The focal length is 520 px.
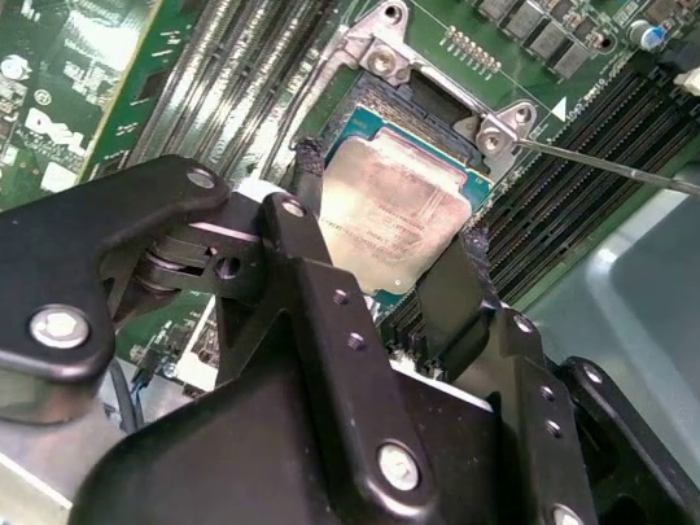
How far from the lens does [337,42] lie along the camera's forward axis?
16.0 centimetres

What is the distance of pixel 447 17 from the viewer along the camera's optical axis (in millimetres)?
158

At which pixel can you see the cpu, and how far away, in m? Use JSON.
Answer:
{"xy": [396, 198], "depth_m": 0.142}

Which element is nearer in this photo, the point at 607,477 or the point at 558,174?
the point at 607,477

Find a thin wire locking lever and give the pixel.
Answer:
(616, 166)

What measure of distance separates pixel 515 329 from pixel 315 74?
10.2cm

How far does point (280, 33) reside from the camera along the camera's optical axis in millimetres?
158

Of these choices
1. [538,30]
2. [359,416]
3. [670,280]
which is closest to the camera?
[359,416]

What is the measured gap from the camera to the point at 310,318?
0.078 m

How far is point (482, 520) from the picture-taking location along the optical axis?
70mm

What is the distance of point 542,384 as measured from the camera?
0.098m

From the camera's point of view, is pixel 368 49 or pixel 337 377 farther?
pixel 368 49

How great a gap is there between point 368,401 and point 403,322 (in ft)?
0.512

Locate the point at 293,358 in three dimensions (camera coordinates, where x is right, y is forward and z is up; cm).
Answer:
(-0.9, 7.8, -1.5)

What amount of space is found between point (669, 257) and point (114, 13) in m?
0.203

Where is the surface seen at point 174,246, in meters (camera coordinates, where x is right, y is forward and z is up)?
(-0.034, 0.098, 0.003)

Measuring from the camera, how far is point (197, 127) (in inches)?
6.82

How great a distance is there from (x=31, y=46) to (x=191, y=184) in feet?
0.354

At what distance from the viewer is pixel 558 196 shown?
191 millimetres
